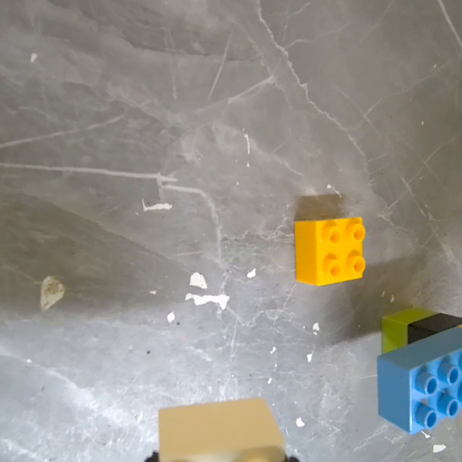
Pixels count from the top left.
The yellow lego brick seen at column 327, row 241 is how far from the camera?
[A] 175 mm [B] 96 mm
A
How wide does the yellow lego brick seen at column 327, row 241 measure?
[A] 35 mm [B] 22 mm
A
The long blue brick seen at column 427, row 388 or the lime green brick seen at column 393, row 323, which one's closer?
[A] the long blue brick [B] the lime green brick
A
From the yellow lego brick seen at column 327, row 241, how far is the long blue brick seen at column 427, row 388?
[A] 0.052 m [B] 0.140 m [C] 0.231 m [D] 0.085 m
D
